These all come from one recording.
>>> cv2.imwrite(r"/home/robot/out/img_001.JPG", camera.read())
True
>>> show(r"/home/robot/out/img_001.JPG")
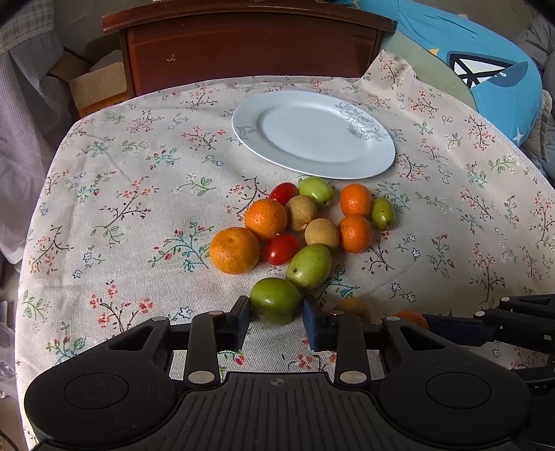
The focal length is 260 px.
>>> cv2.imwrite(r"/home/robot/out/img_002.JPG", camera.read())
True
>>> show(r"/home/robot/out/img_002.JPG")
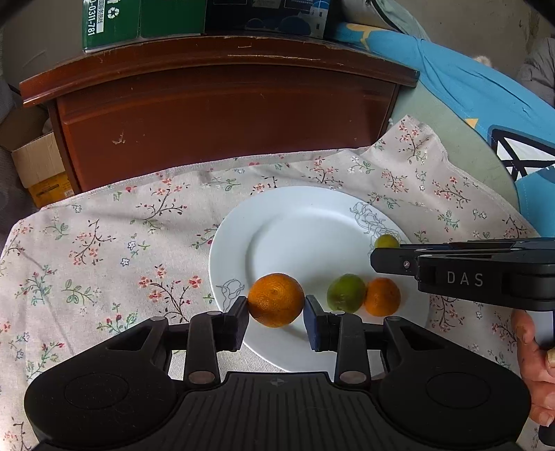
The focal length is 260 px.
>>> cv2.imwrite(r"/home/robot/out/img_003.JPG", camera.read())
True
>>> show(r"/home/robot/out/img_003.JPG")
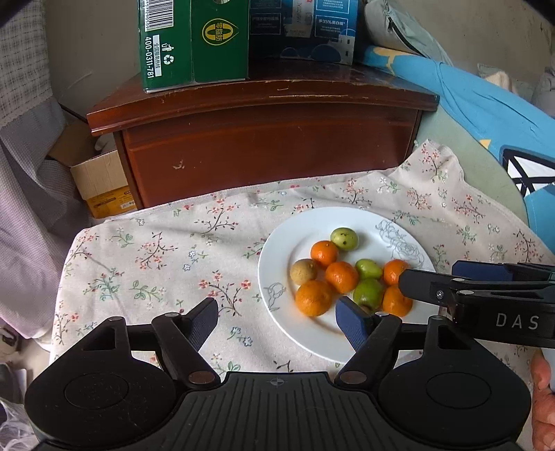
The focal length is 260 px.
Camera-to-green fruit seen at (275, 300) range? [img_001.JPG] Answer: 0.145m
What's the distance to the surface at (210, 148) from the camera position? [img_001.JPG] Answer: 0.265m
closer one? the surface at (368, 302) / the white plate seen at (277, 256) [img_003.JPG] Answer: The surface at (368, 302)
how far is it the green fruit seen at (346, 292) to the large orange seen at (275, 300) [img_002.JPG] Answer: 0.071m
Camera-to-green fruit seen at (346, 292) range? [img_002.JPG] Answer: 0.186m
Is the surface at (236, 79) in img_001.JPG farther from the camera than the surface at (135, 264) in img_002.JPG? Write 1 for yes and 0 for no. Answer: 1
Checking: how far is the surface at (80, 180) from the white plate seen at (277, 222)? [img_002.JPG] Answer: 0.230m
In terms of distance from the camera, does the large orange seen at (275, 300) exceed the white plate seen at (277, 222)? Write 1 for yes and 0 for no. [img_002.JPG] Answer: 0
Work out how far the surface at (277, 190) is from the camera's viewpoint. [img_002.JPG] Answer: 0.271m
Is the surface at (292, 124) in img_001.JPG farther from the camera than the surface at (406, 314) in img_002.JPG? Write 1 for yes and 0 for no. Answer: 1
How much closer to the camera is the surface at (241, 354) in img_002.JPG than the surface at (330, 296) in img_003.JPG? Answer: 0.057m
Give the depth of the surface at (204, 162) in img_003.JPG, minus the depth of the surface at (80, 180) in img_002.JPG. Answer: 0.082m
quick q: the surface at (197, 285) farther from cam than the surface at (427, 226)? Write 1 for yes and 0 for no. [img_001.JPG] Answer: 0
